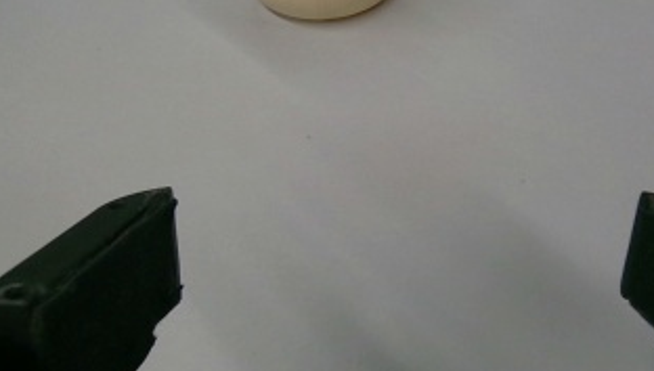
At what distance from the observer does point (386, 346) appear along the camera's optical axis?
16.6 cm

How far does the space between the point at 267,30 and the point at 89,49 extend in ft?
0.374

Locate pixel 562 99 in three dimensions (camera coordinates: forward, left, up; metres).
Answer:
(0.223, -0.120, 0.044)

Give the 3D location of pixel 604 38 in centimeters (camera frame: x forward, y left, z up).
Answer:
(24.6, -15.8, 8.3)

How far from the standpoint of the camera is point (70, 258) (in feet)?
0.214

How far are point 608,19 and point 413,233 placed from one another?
0.187 meters

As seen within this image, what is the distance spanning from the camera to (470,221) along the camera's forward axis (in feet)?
0.625

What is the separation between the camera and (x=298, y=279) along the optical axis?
0.185m

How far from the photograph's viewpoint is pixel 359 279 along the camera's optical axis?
182 millimetres

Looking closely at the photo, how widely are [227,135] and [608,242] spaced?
0.594 feet

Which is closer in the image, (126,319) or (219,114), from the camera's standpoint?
(126,319)

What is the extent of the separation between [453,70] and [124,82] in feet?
0.621

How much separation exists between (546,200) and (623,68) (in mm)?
102

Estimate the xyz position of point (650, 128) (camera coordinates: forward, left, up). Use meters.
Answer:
(0.206, -0.154, 0.027)

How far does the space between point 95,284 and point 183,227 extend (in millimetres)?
145

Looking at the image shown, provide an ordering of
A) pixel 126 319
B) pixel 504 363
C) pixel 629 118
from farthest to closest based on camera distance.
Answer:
pixel 629 118 > pixel 504 363 > pixel 126 319

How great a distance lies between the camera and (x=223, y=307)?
183 millimetres

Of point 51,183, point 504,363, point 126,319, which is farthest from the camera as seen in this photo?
point 51,183

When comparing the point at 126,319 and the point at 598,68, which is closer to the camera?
the point at 126,319

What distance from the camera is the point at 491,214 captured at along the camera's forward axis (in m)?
0.191

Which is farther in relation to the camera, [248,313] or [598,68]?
[598,68]

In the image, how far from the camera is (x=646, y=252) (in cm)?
8.0

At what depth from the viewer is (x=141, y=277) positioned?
0.248 ft
